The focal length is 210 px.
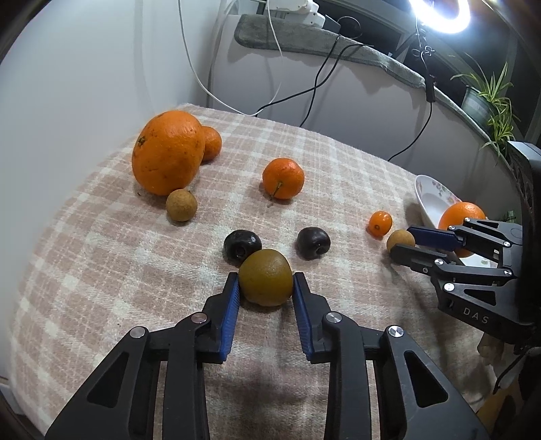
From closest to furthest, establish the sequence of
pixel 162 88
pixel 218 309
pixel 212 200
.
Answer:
1. pixel 218 309
2. pixel 212 200
3. pixel 162 88

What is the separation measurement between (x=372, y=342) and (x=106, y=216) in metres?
0.19

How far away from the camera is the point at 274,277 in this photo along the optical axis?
0.11m

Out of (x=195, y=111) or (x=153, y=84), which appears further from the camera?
(x=195, y=111)

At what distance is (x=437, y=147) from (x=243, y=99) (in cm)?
53.1

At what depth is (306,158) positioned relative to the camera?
9.74 inches

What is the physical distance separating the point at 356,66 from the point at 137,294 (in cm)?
51.6

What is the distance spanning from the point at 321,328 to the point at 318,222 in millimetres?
119

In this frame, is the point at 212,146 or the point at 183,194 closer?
the point at 183,194

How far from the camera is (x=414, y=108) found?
0.35 metres

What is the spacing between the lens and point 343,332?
68 mm

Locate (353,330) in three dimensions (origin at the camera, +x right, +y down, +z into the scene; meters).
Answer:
(0.034, 0.041, 0.068)

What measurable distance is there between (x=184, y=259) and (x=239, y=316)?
0.05 metres

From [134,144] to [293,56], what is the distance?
0.36 m

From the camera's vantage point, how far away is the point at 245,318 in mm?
115

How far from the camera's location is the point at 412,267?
0.13 m

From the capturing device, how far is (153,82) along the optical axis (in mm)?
214

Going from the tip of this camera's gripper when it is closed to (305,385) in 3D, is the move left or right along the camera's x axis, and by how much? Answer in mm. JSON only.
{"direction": "right", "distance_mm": 22}

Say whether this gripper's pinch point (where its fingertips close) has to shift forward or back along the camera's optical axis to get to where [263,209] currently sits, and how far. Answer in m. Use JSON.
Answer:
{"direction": "forward", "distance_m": 0.047}

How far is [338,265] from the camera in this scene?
0.15 metres

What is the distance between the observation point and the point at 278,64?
13.77 inches

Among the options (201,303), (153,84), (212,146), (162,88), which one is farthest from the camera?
(162,88)

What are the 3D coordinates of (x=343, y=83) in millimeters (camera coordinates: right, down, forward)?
(169, -312, 358)

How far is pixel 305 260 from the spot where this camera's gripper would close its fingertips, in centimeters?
3.7

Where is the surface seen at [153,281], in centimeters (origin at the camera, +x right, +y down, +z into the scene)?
(-7.2, 3.6, 11.5)

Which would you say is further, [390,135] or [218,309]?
[390,135]

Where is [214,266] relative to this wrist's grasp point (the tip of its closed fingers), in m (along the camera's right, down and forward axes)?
(-0.034, -0.008, 0.002)
